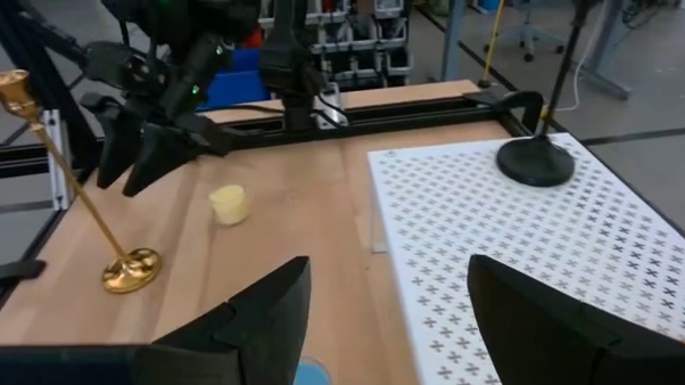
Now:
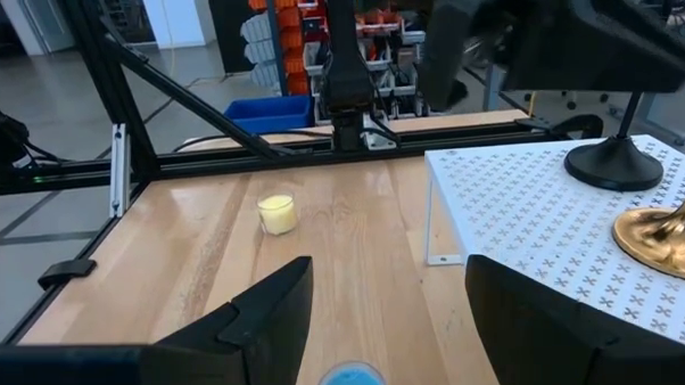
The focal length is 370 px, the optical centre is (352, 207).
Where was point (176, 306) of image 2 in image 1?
[134, 305]
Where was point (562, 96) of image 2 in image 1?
[520, 46]
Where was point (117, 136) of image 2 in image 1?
[51, 123]
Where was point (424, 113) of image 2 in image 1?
[384, 69]
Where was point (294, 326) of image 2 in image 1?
on the gripper
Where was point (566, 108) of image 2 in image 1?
[523, 61]
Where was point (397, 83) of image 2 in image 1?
[355, 37]
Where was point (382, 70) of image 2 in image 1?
[339, 22]
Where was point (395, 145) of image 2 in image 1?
[347, 123]
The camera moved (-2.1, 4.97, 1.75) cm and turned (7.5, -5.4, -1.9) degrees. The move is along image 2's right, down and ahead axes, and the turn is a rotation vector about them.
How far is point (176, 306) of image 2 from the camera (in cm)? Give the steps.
Match in image 1: (134, 305)
Lens distortion: small
Corrected for the turn = (134, 305) rotated by (-7.5, 5.4, 1.9) degrees = (167, 346)
Shift in y = 346 - 306 = 40 px
Pixels from centre = 346 - 207 = 139 px
Depth = (focal length * move down - pixels from centre * move ahead) / shift = (370 * 4.97 - 139 * 1.75) / 40 = (1838.9 - 243.25) / 40 = 1595.65 / 40 = 39.9 cm
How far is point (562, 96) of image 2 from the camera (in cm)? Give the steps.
Match in image 1: (520, 46)
Lens distortion: small
Corrected for the turn = (520, 46) rotated by (-7.5, 5.4, 1.9) degrees = (559, 101)
Shift in y = 101 - 96 = 5 px, too small to triangulate
Depth ≈ 345.2 cm
